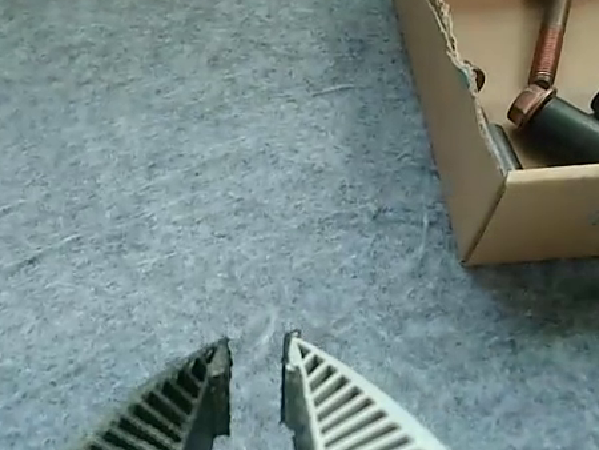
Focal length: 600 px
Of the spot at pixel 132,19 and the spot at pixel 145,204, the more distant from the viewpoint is the spot at pixel 132,19.
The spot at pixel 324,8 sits 28.1 cm from the camera.
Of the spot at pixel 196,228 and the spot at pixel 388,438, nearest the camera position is the spot at pixel 388,438.
